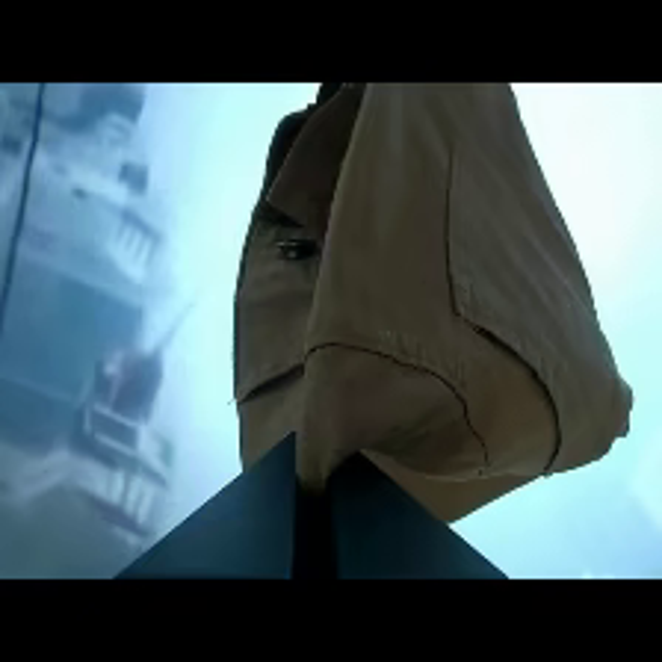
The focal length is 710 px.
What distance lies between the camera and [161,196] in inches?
17.29

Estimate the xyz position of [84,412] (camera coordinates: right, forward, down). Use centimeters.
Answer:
(-15.2, 48.2, 4.7)

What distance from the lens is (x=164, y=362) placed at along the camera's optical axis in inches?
18.05

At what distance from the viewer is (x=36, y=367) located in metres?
0.48

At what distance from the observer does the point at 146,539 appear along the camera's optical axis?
492 millimetres

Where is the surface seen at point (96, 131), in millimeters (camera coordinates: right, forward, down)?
(-132, 442, -132)

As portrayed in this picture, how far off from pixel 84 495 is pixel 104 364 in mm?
97

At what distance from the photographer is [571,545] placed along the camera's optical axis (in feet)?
1.35

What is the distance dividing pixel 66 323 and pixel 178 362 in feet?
0.27

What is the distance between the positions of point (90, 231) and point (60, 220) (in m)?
0.02

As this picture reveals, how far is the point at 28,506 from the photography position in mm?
510

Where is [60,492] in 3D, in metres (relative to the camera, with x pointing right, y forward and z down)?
(-0.175, 0.500, 0.105)

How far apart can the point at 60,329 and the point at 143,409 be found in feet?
0.25

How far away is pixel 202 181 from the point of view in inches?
16.93

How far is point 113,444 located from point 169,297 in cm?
11.2

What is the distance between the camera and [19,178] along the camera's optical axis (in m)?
0.46

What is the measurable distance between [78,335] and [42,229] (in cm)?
7.3

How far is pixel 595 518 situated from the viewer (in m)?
0.40
